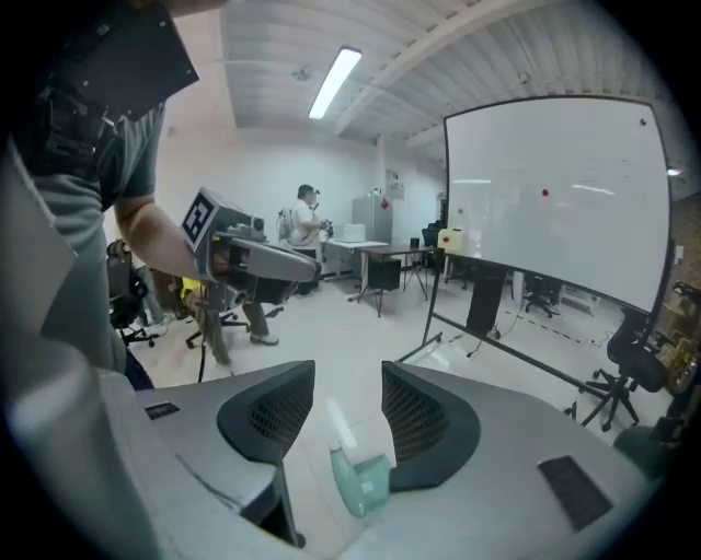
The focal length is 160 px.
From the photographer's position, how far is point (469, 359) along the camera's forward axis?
1352 millimetres

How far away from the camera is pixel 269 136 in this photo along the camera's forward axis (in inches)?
105.15

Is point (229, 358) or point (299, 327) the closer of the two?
point (229, 358)

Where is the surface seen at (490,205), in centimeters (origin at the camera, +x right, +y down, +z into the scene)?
(92.9, -46.0, 82.7)

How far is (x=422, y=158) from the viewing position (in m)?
4.286

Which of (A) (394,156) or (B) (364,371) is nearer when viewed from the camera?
(B) (364,371)

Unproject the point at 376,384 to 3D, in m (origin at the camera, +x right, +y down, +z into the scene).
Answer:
(0.252, 0.918, 1.248)

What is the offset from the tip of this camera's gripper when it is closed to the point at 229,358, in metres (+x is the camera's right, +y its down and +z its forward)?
(-1.113, 0.737, 1.198)

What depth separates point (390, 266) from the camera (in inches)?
122.97

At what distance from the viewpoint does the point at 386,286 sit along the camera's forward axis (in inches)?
124.91

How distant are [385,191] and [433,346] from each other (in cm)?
369.9

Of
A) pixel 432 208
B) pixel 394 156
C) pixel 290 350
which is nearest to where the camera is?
pixel 290 350

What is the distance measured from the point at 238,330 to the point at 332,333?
1295 mm

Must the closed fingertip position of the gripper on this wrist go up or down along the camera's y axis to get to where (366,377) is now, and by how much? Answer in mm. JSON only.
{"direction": "down", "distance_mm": 844}

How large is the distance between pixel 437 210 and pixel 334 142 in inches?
152.64

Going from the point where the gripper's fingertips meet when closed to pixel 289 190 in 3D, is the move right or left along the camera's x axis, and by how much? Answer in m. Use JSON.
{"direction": "left", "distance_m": 1.168}

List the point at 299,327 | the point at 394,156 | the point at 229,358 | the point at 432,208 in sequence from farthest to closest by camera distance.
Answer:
the point at 432,208 → the point at 394,156 → the point at 299,327 → the point at 229,358

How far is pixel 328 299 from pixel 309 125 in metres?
3.848

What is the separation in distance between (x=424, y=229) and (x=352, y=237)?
261.8cm

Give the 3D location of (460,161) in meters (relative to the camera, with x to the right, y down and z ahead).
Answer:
(0.819, -0.825, 0.911)

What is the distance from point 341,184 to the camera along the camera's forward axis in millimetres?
3586

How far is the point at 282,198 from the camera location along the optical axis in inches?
122.27

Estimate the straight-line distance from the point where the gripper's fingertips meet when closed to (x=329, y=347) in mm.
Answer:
1795

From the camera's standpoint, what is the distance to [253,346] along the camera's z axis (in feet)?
5.617

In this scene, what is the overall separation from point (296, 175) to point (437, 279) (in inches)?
132.36

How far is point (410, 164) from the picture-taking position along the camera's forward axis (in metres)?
4.114

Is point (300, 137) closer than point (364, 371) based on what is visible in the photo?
No
